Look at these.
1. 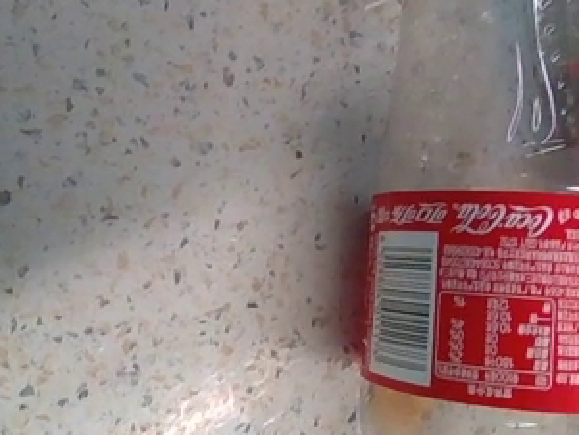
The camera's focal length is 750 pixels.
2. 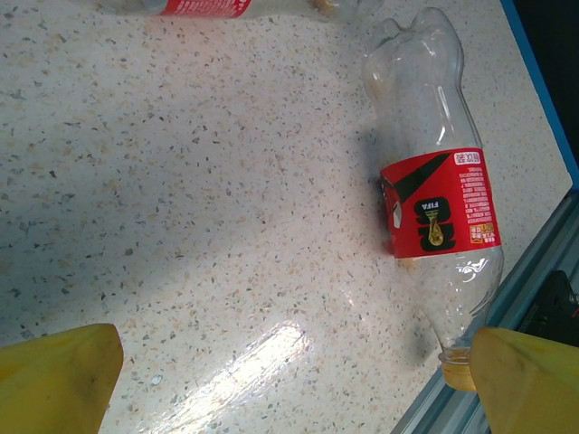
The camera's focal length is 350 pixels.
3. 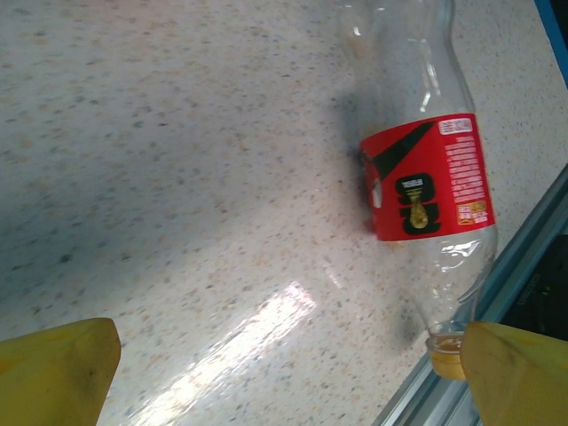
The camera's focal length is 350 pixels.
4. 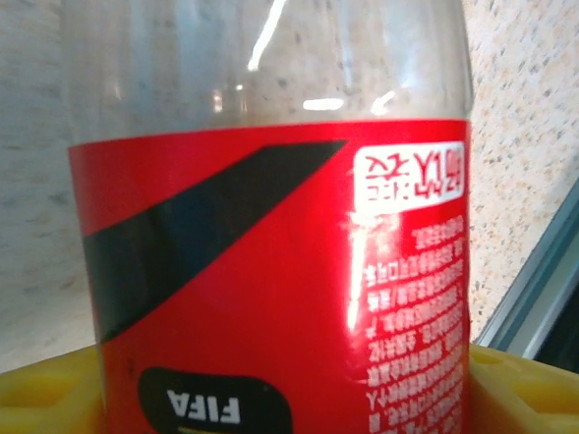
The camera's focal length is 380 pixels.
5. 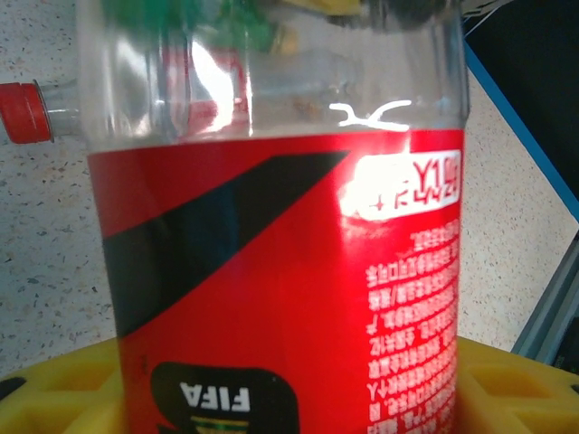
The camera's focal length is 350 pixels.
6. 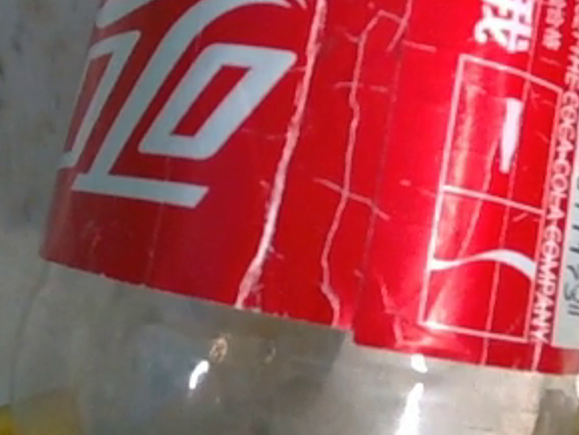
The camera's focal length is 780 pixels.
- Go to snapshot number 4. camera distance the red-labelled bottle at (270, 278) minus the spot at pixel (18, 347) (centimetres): -6.3
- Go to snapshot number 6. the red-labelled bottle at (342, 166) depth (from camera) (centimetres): 6.0
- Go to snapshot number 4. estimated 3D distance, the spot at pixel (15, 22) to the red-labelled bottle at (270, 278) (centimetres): 11.3
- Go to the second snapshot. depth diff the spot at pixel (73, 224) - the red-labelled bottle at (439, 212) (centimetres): -5.7
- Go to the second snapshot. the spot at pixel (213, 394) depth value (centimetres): 17.9
